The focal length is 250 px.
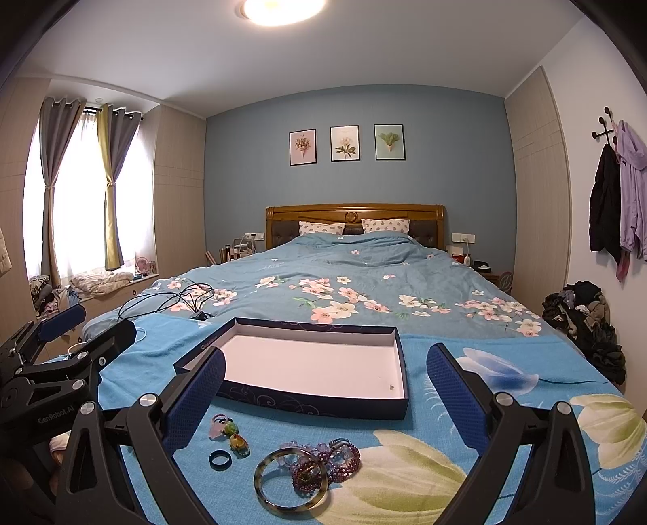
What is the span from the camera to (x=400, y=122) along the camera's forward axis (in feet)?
6.68

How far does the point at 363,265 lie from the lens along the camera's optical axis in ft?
4.92

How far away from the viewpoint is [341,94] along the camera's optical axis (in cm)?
209.8

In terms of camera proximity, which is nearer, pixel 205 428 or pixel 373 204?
pixel 205 428

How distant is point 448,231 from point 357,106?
157.5 centimetres

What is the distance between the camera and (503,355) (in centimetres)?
31.7

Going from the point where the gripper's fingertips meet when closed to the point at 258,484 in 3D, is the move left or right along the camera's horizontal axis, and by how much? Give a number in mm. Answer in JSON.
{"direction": "left", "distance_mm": 56}

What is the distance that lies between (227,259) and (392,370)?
8.269 feet

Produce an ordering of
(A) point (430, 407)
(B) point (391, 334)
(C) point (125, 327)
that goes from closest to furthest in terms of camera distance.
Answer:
(C) point (125, 327)
(A) point (430, 407)
(B) point (391, 334)

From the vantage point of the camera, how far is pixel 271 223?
8.298ft

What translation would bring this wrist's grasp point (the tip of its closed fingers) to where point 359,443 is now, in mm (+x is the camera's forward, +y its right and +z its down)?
(74, 33, 124)

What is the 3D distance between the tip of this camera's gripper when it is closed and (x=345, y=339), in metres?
0.29

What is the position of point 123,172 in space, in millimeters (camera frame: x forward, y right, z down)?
(1794, -2123, -1139)

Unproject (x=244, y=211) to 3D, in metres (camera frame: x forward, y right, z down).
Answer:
(2.668, -0.914, -0.788)

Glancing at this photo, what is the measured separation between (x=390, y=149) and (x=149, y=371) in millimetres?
2501

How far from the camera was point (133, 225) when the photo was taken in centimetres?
211.5

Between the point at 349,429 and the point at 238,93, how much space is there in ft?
9.84

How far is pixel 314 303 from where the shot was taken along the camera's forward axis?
0.72 metres

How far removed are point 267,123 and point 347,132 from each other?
93.3 centimetres

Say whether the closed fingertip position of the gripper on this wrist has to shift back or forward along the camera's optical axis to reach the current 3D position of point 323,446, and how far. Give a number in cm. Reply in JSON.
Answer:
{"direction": "forward", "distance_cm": 5.6}

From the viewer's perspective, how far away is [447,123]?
1911 mm

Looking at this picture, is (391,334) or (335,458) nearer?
(335,458)

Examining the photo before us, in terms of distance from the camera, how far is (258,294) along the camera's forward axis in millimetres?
821

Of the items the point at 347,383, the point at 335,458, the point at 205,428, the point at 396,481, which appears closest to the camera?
the point at 396,481

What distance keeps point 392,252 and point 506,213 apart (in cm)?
143.8

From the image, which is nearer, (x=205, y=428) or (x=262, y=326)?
(x=205, y=428)

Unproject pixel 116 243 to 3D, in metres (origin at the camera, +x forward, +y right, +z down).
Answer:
(1.829, -2.094, -0.364)
